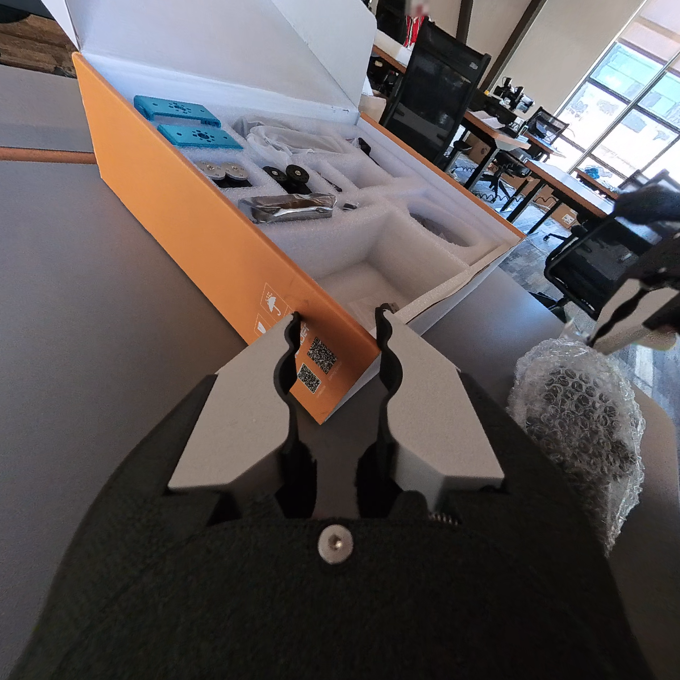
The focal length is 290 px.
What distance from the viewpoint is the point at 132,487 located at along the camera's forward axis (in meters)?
0.062

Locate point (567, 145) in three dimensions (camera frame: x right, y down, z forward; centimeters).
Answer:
(372.3, -315.6, 473.3)

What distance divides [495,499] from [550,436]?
0.189 m

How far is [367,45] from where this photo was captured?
0.374 m

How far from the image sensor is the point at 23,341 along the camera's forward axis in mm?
160

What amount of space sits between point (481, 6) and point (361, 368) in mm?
7551

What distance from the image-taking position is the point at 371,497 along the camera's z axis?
17.9 cm

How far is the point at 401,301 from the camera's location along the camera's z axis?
31.3 centimetres

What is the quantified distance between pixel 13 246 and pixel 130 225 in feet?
0.232

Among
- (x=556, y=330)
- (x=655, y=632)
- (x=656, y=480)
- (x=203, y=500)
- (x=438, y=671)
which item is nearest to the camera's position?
(x=438, y=671)

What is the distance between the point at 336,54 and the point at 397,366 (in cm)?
49.9

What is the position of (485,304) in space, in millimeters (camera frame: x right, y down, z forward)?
(198, -48, 392)

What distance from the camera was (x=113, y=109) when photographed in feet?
0.623

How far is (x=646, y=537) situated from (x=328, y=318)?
338 mm

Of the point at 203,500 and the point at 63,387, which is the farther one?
the point at 63,387

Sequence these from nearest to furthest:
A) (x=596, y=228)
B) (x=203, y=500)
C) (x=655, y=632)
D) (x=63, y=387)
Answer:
1. (x=203, y=500)
2. (x=63, y=387)
3. (x=655, y=632)
4. (x=596, y=228)

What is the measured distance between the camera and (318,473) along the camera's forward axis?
6.95 inches

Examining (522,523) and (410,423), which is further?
(410,423)

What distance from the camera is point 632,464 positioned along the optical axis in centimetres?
20.5

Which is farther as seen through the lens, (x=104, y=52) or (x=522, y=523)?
(x=104, y=52)

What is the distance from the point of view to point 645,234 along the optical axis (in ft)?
4.868

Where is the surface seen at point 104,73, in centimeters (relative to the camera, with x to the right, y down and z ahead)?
(-17.1, -19.3, 21.6)

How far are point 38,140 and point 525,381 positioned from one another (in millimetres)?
464
